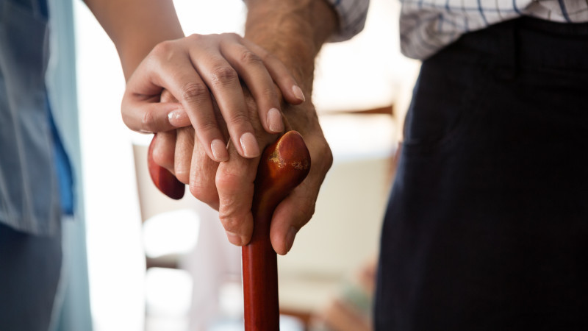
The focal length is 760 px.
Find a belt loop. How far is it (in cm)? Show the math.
Position in the image: (508, 52)
Opposite edges: (506, 81), (511, 20)
Size in the image = √((511 − 506)² + (81 − 20)²) = 61 px
Real size ≈ 5.5 cm
Distance from the camera = focal length × real size ÷ size in the image = 760 × 5.5 ÷ 61 = 68.5 cm
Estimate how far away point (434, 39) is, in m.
0.740
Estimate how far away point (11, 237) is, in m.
0.608
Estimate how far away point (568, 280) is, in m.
0.690
